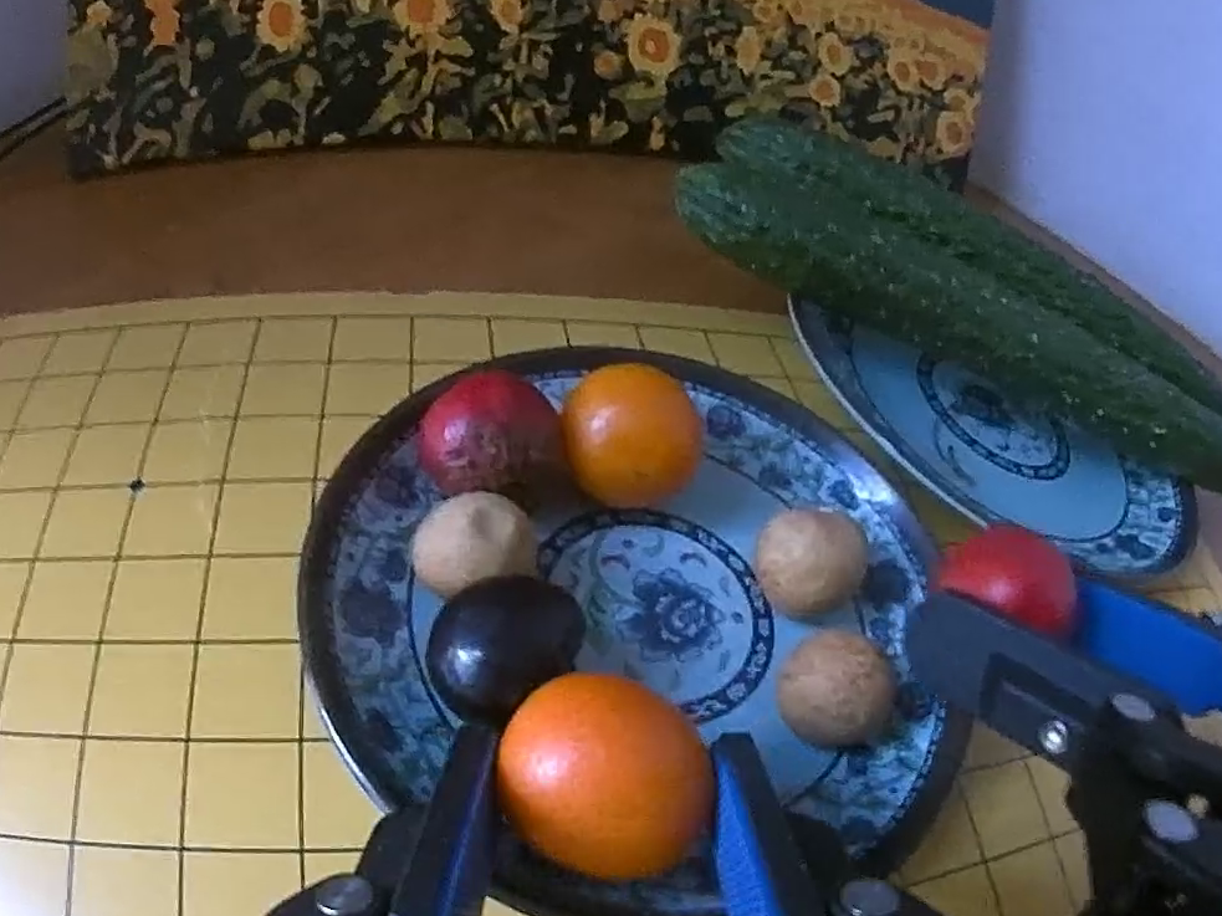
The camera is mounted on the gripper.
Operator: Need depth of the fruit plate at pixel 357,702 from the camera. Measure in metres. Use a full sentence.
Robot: The distance from the camera to the fruit plate at pixel 357,702 is 0.121 m.
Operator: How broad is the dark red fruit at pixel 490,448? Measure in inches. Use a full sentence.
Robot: The physical width of the dark red fruit at pixel 490,448 comes out to 1.1 in.
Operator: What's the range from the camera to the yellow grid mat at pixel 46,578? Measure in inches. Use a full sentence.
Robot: From the viewpoint of this photo, the yellow grid mat at pixel 46,578 is 5.2 in away.
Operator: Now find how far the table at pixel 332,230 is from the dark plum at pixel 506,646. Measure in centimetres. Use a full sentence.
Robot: In the real scene, the dark plum at pixel 506,646 and the table at pixel 332,230 are separated by 18.3 cm, point to point.
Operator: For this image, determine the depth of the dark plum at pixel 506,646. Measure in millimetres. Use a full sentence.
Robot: The camera sees the dark plum at pixel 506,646 at a depth of 119 mm.
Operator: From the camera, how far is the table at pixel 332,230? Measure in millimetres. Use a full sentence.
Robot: In this image, the depth of the table at pixel 332,230 is roughly 230 mm.
